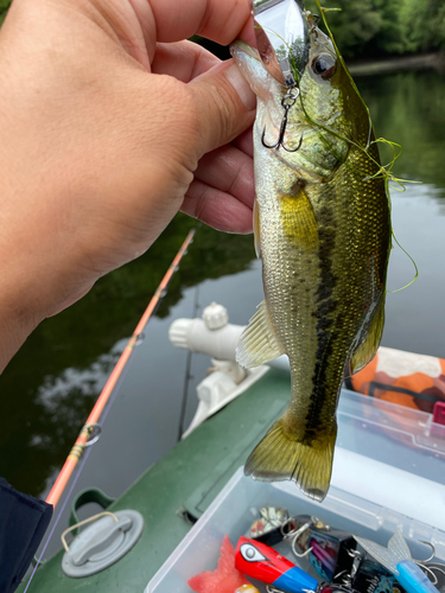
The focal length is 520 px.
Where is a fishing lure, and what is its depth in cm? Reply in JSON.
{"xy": [322, 546], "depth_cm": 34.9}
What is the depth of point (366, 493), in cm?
39.1
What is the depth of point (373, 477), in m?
0.399
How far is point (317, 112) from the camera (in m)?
0.275
